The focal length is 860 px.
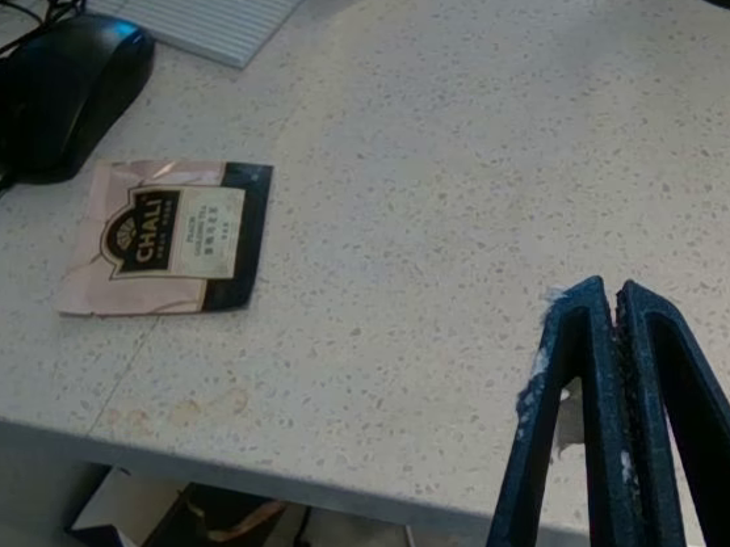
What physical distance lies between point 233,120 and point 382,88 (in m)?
0.085

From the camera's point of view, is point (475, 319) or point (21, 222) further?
point (21, 222)

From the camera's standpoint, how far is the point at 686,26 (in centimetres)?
48.8

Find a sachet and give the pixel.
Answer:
(166, 238)

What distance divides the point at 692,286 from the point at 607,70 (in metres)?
0.156

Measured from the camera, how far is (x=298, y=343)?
0.408m

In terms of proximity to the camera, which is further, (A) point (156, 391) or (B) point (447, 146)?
(B) point (447, 146)

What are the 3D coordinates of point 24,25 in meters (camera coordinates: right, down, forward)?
(-0.199, -0.147, 0.570)

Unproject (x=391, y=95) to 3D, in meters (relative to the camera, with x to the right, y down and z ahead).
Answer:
(0.017, -0.100, 0.493)

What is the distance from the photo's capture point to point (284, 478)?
37.6 cm

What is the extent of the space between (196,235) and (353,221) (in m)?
0.077

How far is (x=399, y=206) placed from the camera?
444 mm

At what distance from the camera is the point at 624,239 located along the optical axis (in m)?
0.407

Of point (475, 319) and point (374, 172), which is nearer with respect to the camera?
point (475, 319)

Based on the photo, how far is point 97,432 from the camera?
0.409m

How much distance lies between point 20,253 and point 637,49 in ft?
1.159

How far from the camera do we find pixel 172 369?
1.365 ft

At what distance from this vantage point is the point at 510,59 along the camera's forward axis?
49.5 cm
